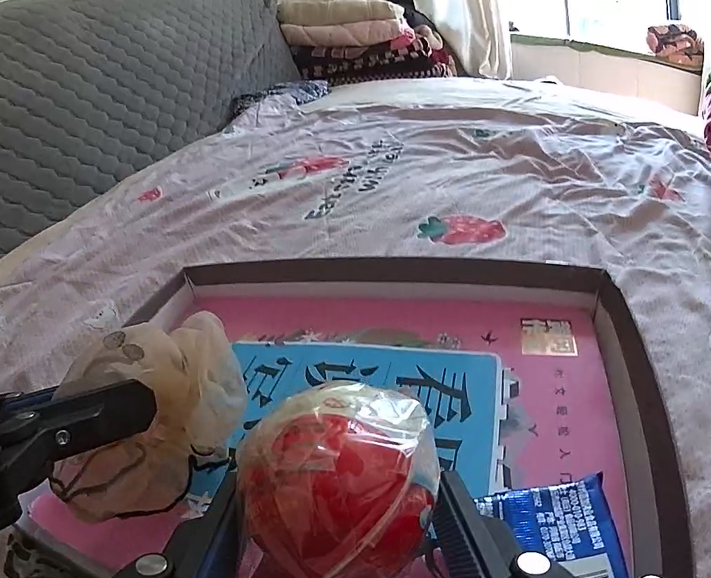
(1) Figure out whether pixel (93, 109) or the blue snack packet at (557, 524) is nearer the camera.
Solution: The blue snack packet at (557, 524) sits closer.
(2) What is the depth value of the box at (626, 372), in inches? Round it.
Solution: Roughly 7 inches.
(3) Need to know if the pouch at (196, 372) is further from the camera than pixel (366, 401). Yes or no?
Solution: Yes
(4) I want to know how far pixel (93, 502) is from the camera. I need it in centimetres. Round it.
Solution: About 12 centimetres from the camera.
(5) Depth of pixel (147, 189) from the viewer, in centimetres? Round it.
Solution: About 61 centimetres.
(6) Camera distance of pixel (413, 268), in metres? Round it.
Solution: Roughly 0.27 metres from the viewpoint.
